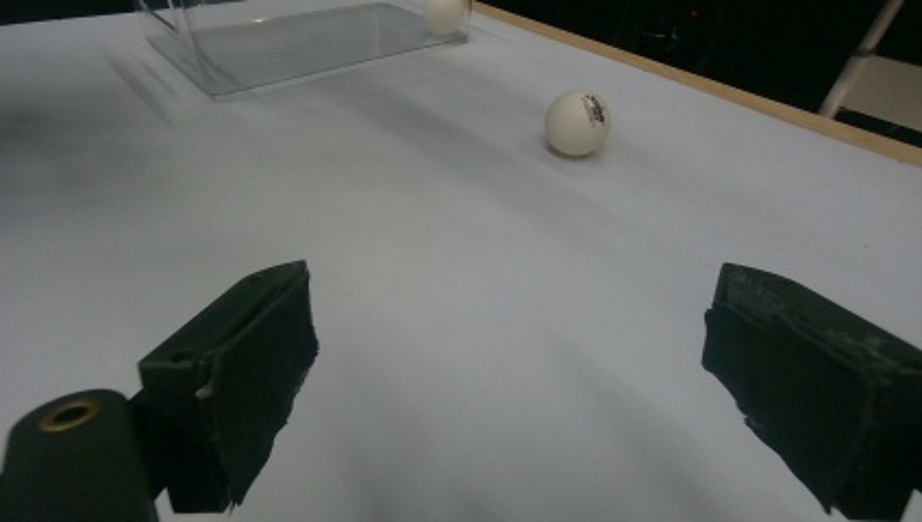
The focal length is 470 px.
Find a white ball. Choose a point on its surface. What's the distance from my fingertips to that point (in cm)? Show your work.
Where the fingertips would meet: pixel (497, 288), depth ≈ 11.2 cm
White ball: pixel (577, 122), depth ≈ 27.7 cm
Ahead = object depth - fingertip depth = 27.7 - 11.2 = 16.5 cm
Right of the fingertips ≈ 6.0 cm
Down from the fingertips ≈ -8.7 cm
Distance = sqrt(ahead^2 + right^2 + down^2) = sqrt(16.5^2 + 6.0^2 + (-8.7)^2) = 19.6 cm
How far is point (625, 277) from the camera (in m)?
0.219
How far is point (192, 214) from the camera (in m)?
0.239
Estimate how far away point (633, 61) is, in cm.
44.2
